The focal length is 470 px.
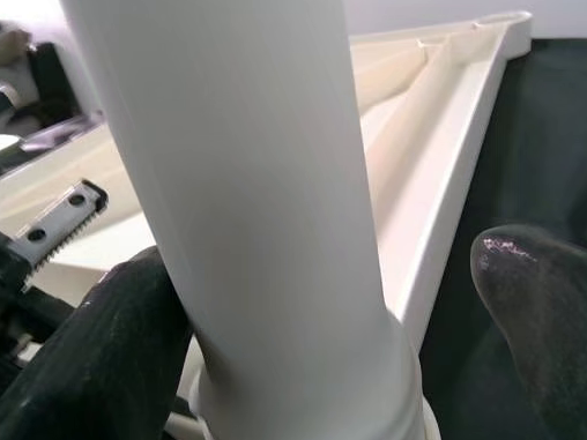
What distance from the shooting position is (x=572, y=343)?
0.220 ft

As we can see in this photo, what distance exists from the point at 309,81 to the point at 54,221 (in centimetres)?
14.2

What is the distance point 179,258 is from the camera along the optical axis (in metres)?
0.070

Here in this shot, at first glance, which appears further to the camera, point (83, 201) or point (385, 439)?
point (83, 201)

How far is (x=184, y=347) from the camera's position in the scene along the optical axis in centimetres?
8.0

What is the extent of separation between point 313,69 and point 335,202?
0.74 inches

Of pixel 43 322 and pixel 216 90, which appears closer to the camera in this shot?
pixel 216 90

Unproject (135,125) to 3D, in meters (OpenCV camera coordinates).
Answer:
(-0.021, -0.013, 0.062)

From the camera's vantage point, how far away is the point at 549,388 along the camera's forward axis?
73mm

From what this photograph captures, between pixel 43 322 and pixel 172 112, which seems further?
pixel 43 322

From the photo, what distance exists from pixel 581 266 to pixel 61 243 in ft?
0.539

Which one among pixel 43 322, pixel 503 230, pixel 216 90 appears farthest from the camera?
pixel 43 322

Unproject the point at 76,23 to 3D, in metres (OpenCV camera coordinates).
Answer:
(-0.027, -0.025, 0.059)

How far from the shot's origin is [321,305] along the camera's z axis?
0.237 ft

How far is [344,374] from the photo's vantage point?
0.251 ft

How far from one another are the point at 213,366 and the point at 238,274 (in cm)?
2.1

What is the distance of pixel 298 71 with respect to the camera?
62mm

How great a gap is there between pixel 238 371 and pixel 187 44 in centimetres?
5.0

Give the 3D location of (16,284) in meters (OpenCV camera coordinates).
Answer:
(-0.090, 0.021, 0.154)

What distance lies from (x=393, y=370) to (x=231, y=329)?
0.031 metres

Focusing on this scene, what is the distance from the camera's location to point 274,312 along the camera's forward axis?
0.071 m

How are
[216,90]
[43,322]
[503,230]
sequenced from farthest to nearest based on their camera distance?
[43,322] > [503,230] > [216,90]

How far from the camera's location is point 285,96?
0.062 metres
